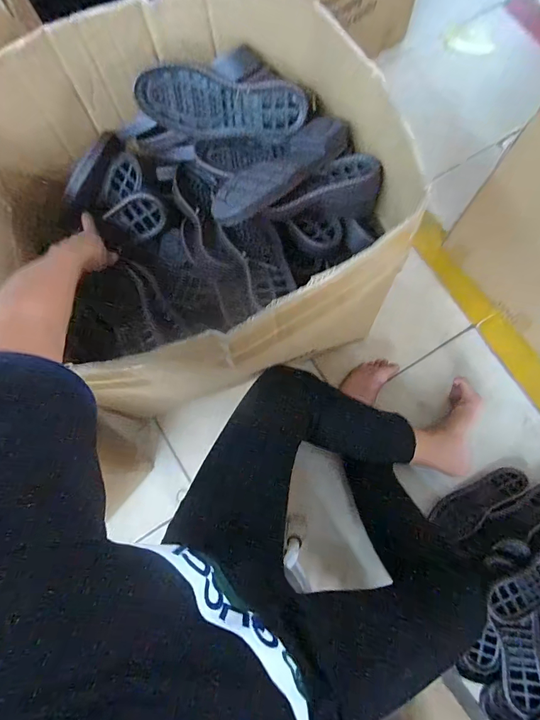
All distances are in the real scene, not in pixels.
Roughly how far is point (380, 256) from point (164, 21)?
0.479 m

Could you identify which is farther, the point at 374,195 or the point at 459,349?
the point at 459,349

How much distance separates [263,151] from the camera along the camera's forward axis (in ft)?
2.179

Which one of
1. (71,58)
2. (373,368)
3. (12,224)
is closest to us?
(71,58)

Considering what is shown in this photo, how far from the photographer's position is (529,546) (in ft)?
2.252

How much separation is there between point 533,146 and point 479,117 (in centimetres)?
65.0

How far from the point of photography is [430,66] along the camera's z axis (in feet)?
4.008

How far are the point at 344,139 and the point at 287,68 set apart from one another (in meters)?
0.167

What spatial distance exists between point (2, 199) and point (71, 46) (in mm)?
245

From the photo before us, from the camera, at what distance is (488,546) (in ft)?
2.337

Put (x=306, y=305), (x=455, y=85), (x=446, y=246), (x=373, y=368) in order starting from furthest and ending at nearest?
(x=455, y=85), (x=446, y=246), (x=373, y=368), (x=306, y=305)

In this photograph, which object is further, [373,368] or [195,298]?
[373,368]

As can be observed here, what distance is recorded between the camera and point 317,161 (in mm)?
578

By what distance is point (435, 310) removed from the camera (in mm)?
929

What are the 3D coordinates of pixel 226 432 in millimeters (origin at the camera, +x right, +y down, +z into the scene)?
(-75, 133, 678)

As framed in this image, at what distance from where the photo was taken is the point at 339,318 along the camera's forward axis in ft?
2.032

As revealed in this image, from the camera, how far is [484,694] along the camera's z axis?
0.702 m

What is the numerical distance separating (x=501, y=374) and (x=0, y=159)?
1.064 metres

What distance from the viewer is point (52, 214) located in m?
0.721

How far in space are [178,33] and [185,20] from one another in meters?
0.020

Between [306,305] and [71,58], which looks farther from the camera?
[71,58]

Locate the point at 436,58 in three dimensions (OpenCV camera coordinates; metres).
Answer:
(0.519, -0.921, 1.208)

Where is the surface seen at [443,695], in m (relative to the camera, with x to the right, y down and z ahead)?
(0.352, 0.682, 0.701)
